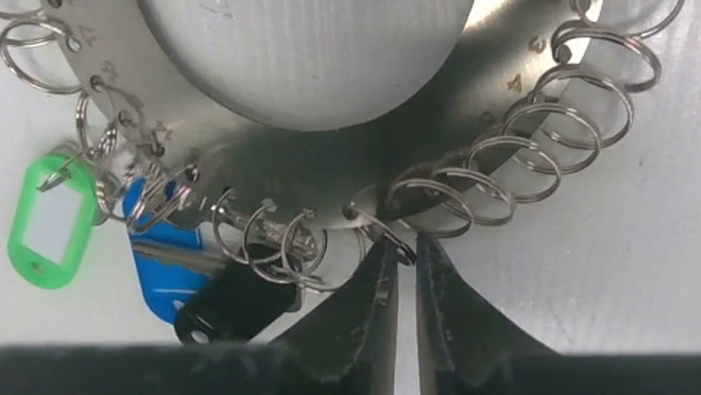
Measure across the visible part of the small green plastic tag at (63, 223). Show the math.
Actual size ≈ 2.4 cm
Opposite edges: (16, 211), (91, 230)
Size in the image = sqrt((91 - 16)^2 + (230 - 211)^2) = 77 px
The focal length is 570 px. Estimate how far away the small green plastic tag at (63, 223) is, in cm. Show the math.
Distance = focal length * actual size / size in the image = 570 * 2.4 / 77 = 17.8 cm
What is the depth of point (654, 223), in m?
0.141
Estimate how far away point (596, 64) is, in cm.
13.0
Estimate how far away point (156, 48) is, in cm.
14.5
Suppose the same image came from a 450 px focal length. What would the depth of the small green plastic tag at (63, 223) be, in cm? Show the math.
Distance = focal length * actual size / size in the image = 450 * 2.4 / 77 = 14.0 cm
